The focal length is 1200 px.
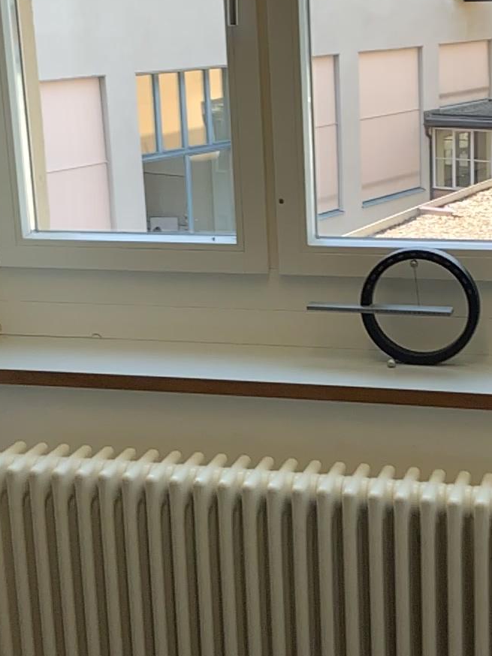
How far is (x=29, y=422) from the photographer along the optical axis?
96.1 inches

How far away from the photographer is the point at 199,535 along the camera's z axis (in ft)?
7.23

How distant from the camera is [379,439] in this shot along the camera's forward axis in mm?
2187

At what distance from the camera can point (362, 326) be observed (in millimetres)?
2371

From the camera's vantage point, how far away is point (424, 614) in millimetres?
2142

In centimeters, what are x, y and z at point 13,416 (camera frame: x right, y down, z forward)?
(-46, 18, 245)

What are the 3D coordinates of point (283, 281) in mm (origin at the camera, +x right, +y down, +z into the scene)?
(75, -92, 2390)

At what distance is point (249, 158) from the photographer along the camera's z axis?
228cm

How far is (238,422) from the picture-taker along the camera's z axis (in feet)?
7.51

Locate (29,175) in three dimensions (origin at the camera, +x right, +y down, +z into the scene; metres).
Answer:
(-0.49, -0.35, 2.75)

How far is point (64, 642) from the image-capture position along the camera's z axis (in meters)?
2.36

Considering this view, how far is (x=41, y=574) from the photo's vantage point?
7.65 feet
